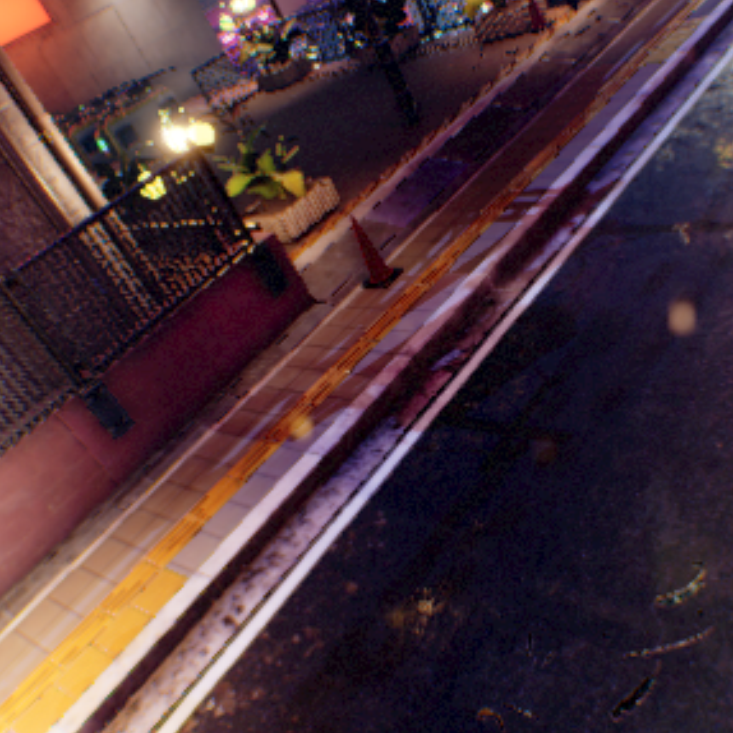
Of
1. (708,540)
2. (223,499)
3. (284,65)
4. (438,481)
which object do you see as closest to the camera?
(708,540)

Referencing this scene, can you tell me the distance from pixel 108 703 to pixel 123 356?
3186 mm

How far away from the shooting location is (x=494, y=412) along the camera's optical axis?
694 cm

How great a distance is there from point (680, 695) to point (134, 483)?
561 centimetres

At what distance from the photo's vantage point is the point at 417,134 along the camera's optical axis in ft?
42.3

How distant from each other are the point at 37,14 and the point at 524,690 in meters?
26.6

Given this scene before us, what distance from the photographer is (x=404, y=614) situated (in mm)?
5587

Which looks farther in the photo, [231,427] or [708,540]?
[231,427]

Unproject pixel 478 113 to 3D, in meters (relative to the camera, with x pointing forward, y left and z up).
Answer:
(12.19, -1.75, 3.78)

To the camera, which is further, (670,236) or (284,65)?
(284,65)

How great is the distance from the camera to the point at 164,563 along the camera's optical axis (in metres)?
6.97

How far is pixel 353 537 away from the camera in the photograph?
648 cm

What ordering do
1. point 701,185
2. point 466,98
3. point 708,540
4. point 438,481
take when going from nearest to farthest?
point 708,540
point 438,481
point 701,185
point 466,98

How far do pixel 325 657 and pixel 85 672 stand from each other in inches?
76.3

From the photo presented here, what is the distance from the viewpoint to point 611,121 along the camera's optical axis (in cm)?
1039

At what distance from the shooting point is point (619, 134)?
1012cm

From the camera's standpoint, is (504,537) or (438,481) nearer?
(504,537)

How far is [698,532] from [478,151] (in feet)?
24.9

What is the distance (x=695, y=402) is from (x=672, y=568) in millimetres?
1555

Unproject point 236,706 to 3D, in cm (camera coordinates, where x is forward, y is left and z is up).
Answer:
(565, 85, -231)

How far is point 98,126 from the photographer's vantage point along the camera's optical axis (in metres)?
19.7

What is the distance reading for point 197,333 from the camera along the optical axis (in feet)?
28.6

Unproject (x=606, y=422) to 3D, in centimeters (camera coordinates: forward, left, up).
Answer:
(618, -189, -44)
